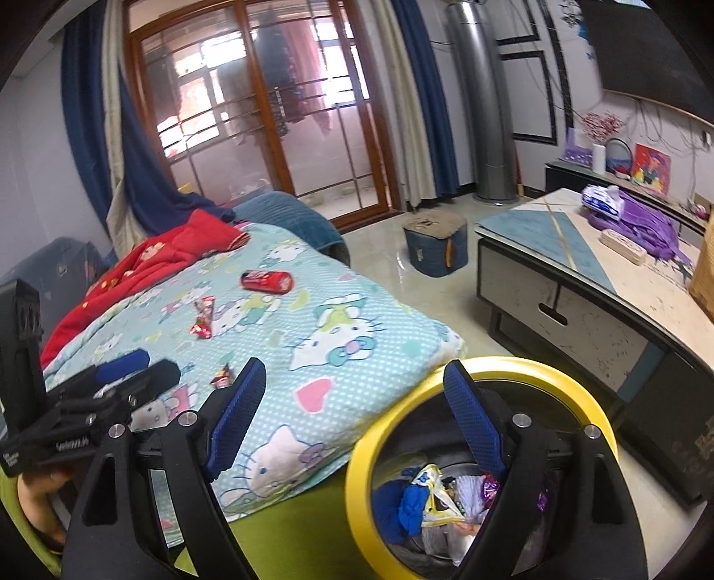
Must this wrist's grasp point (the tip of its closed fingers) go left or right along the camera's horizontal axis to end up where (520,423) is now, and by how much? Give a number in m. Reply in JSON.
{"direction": "right", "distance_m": 0.053}

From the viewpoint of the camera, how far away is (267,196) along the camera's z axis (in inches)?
57.53

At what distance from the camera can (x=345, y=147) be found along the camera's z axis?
1.909 meters

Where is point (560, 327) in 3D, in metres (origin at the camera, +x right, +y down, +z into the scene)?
(0.553, 0.093, 0.582)

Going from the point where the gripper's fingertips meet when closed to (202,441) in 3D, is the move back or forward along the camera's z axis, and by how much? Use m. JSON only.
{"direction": "back", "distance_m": 0.062}

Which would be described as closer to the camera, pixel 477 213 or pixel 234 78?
pixel 234 78

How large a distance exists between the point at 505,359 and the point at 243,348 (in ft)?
1.009

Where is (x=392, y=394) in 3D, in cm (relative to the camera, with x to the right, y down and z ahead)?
(3.4, 9.3, 23.7)

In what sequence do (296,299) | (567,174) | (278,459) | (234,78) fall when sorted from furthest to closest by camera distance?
(234,78) > (567,174) > (296,299) > (278,459)

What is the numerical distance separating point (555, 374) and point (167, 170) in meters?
2.104

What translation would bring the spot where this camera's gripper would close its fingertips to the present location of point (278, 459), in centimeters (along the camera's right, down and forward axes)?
(-6.5, 10.2, 6.2)

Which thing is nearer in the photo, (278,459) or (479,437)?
(479,437)

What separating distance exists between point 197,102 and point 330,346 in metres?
1.985

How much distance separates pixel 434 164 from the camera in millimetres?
1878

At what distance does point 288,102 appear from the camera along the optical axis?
1.572 m

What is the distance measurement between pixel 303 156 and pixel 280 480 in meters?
2.026

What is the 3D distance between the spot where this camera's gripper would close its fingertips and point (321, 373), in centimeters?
12.6

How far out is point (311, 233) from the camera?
0.998 meters

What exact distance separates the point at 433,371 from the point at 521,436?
224 millimetres

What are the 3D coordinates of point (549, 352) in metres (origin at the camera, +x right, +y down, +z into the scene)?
(0.635, 0.193, 0.715)

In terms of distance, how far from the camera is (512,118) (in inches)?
64.72

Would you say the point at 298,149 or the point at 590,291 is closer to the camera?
the point at 590,291

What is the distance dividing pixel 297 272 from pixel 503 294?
0.648m

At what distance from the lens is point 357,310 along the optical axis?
318 millimetres

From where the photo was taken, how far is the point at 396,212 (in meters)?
2.209

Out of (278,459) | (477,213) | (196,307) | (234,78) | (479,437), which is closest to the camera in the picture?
(479,437)

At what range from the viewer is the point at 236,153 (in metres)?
1.590
